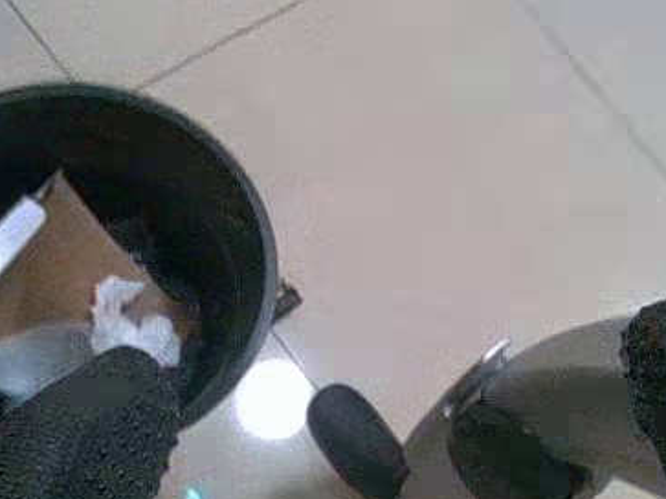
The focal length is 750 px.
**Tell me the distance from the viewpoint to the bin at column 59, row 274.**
560 millimeters

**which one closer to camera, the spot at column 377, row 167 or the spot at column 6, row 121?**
The spot at column 6, row 121

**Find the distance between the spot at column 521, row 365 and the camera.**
363 millimeters

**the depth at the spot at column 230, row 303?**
560 millimeters

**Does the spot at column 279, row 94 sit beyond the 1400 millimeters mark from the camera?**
Nope

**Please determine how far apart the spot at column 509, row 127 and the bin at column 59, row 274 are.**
526 millimeters

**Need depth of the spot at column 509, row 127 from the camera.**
856 millimeters

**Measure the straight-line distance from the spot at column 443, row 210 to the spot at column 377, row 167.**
84 millimeters

